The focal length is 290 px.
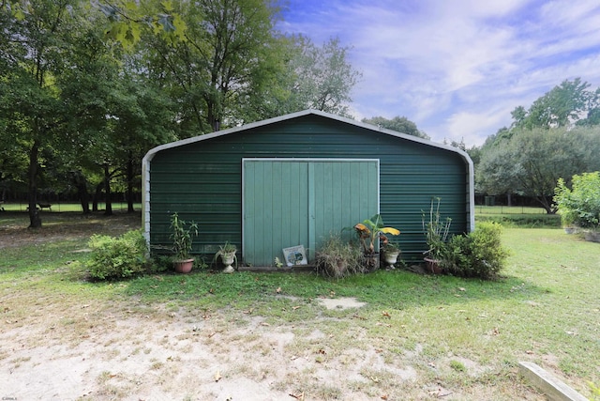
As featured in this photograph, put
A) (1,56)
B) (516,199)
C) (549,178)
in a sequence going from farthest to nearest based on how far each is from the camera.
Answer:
(516,199) > (549,178) > (1,56)

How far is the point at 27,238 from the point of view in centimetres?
934

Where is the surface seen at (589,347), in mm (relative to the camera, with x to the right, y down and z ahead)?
(2733, 1382, 2734)

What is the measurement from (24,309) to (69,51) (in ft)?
34.5

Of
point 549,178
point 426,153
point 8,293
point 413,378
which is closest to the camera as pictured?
point 413,378

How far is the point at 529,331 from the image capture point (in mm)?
3031

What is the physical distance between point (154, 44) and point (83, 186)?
11645 millimetres

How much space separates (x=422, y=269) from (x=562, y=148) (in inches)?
716

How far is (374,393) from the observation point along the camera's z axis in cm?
209

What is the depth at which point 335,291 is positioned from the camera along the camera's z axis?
4371 millimetres

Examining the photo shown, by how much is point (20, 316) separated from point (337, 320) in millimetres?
3760

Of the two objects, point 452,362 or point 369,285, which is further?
point 369,285

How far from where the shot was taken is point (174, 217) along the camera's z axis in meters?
5.41

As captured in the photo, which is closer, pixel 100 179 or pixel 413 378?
pixel 413 378

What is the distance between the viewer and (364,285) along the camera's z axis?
468 centimetres

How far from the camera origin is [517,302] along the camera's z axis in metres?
3.91

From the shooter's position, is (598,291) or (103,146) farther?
(103,146)

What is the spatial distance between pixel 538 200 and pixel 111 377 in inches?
961

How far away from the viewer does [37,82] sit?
31.5 feet

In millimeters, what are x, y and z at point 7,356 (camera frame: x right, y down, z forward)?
(-2598, 1380, 2566)

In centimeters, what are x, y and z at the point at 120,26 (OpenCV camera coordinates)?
(-158, -152, 254)

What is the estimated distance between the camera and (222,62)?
43.5ft

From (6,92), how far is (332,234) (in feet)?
33.9
